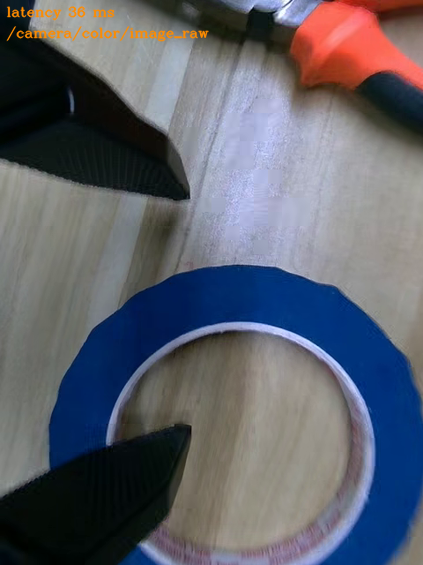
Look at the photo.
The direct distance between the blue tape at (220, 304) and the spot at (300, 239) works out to 3.2 cm.
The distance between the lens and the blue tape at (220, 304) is 10.7 cm.
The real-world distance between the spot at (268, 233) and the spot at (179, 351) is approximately 4.7 cm.
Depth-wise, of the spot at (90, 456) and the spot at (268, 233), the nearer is the spot at (90, 456).
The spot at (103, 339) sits 11.1 cm from the camera.
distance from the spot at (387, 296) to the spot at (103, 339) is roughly 9.1 cm
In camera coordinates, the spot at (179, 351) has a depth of 11.2 cm.
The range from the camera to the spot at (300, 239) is 11.1 cm.
